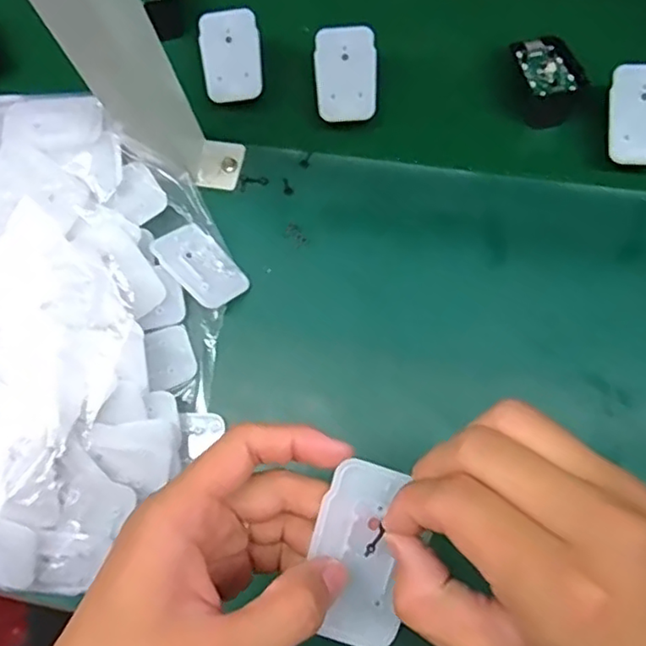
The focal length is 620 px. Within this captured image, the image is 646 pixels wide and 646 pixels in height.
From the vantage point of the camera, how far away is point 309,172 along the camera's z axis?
468 mm

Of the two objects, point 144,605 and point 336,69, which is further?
point 336,69

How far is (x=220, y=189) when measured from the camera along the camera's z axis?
471 mm

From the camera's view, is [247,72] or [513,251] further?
[247,72]

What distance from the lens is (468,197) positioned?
435 mm

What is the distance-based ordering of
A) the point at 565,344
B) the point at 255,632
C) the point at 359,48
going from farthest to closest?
1. the point at 359,48
2. the point at 565,344
3. the point at 255,632

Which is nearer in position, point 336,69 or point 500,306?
point 500,306

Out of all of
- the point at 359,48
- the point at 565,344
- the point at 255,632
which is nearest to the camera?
the point at 255,632

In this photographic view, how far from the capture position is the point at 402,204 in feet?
1.459

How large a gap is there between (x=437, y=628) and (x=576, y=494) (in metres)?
0.069

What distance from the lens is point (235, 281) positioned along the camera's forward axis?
1.449ft

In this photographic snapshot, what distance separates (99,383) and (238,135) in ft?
0.728

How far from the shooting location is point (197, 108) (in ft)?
1.583

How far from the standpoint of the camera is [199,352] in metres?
0.436

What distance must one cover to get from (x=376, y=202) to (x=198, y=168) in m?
0.140

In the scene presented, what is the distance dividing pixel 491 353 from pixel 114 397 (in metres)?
0.248

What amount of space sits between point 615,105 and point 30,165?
41.3cm

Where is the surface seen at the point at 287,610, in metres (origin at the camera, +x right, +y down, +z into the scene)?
(-0.012, 0.098, 0.212)

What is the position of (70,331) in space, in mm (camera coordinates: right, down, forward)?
(-158, 5, 385)

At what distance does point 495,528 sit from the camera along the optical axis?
0.187 meters

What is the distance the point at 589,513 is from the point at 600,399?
24.6cm

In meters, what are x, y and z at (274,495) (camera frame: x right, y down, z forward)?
(-0.020, 0.070, 0.250)

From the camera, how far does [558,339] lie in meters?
0.412
